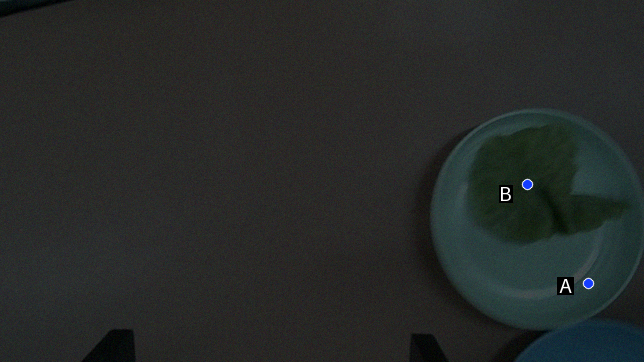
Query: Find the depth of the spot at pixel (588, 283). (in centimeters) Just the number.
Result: 43.0
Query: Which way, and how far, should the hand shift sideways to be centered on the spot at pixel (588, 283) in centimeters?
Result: right by 27.6
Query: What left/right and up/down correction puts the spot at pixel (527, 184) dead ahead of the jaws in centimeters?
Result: right by 22.1, then up by 3.4
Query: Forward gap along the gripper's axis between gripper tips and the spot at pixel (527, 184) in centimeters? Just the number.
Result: 27.5
